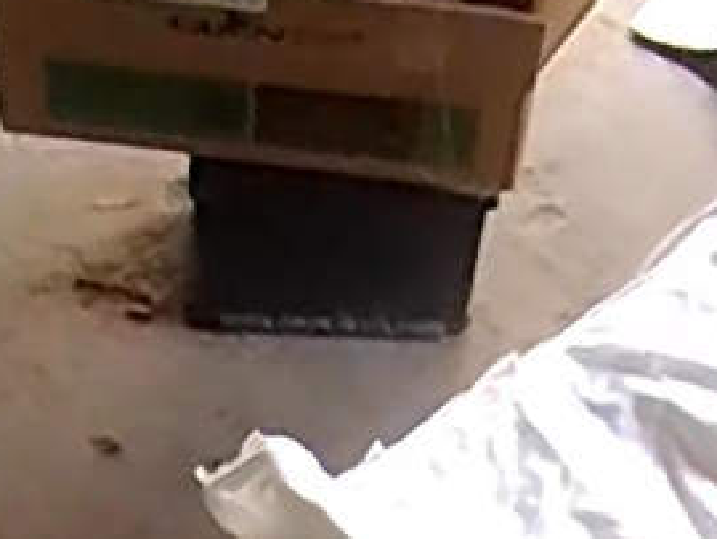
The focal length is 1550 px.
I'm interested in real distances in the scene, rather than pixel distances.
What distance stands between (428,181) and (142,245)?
30.4cm

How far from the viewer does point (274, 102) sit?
3.601 feet

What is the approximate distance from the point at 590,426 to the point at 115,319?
26.92 inches

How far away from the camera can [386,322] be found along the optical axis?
1248 millimetres

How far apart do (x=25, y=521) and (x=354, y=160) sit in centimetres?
35.3

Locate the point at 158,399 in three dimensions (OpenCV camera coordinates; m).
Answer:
(-0.156, 0.101, 1.207)

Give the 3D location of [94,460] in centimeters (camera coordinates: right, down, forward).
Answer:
(-19.9, 14.4, 117.0)

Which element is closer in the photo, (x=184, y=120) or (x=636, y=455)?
(x=636, y=455)

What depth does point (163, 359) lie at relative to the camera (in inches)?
48.84

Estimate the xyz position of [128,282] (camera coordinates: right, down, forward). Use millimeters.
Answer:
(-192, 11, 1289)

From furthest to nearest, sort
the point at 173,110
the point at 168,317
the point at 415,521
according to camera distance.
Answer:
the point at 168,317, the point at 173,110, the point at 415,521

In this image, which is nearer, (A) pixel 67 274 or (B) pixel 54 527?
(B) pixel 54 527

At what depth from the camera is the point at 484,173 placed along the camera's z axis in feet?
3.65

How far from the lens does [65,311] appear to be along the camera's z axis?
1.28m

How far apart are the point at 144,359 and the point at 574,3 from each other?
464 mm

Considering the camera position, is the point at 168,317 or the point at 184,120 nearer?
the point at 184,120

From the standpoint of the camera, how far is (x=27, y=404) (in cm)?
120.5

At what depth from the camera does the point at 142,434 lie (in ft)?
3.89

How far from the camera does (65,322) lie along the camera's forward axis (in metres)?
1.27

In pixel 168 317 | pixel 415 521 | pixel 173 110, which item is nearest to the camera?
pixel 415 521

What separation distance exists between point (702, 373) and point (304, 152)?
0.51m

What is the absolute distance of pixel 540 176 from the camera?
139.4cm

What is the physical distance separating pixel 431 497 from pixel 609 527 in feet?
0.23
